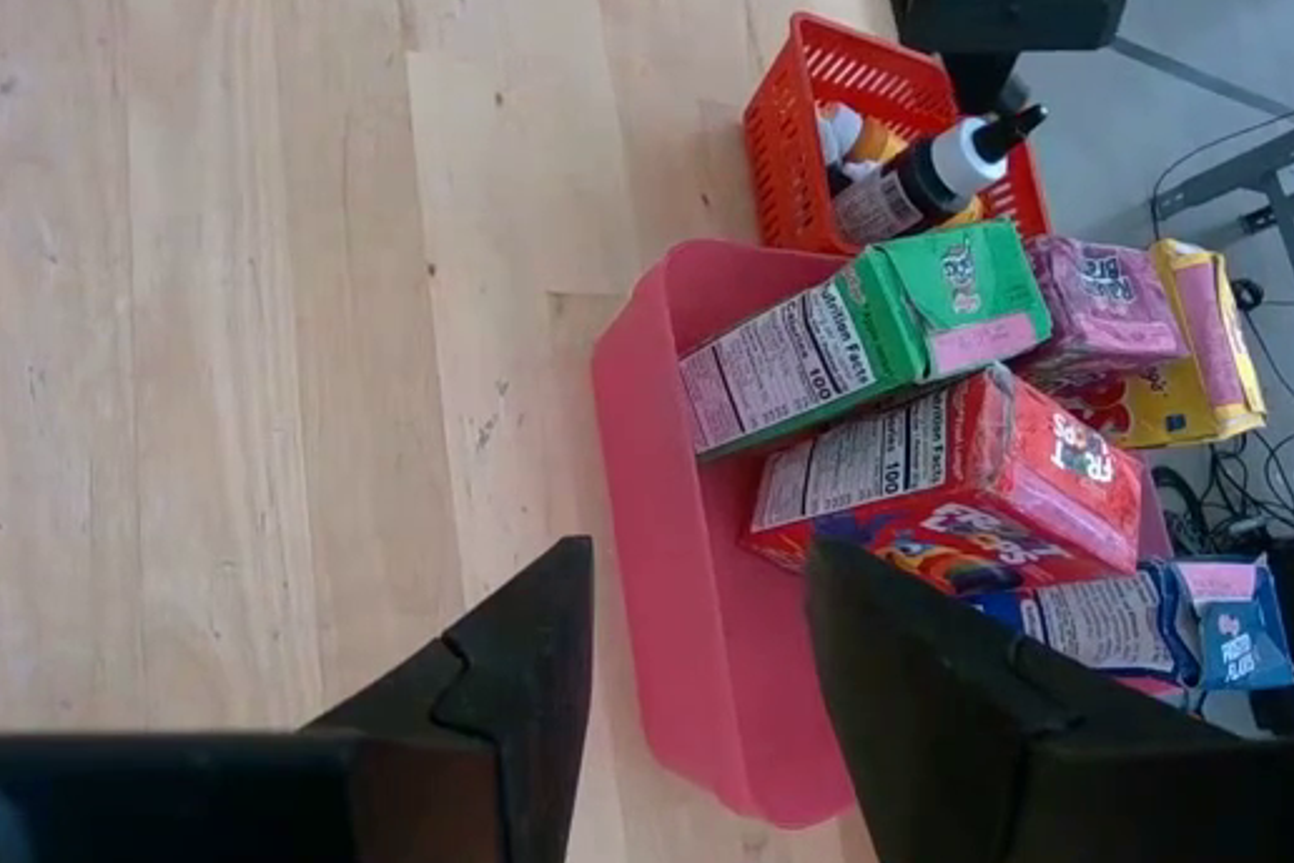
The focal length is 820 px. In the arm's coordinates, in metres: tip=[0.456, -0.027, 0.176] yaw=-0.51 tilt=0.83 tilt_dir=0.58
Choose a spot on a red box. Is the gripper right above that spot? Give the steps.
Red box: pixel (961, 477)
Spot straight below the gripper: (405, 658)
Offset right in the picture: about 0.131 m
Offset up in the picture: about 0.047 m
Picture right, in the arm's axes = (cos(yaw), sin(yaw)) = (cos(-0.51), sin(-0.51)) = (0.873, -0.488)
Picture up, in the arm's axes = (-sin(yaw), cos(yaw)) = (0.488, 0.873)
Move = offset right * picture right + offset up * picture up = 0.131 * (0.873, -0.488) + 0.047 * (0.488, 0.873) = (0.137, -0.023) m
Target = tip + move = (0.456, -0.027) + (0.137, -0.023) = (0.593, -0.050) m
Distance to move = sqrt(0.137^2 + (-0.023)^2) = 0.139 m
Lined up (within 0.02 m)? 0.139 >= 0.02, so no
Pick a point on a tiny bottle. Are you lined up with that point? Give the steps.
Tiny bottle: pixel (924, 186)
Spot straight below the gripper: (405, 658)
Offset right in the picture: about 0.171 m
Offset up in the picture: about 0.180 m
Picture right, in the arm's axes = (cos(yaw), sin(yaw)) = (cos(-0.51), sin(-0.51)) = (0.873, -0.488)
Picture up, in the arm's axes = (-sin(yaw), cos(yaw)) = (0.488, 0.873)
Move = offset right * picture right + offset up * picture up = 0.171 * (0.873, -0.488) + 0.180 * (0.488, 0.873) = (0.237, 0.074) m
Target = tip + move = (0.456, -0.027) + (0.237, 0.074) = (0.693, 0.047) m
Distance to move = sqrt(0.237^2 + 0.074^2) = 0.248 m
Lined up (within 0.02 m)? 0.248 >= 0.02, so no
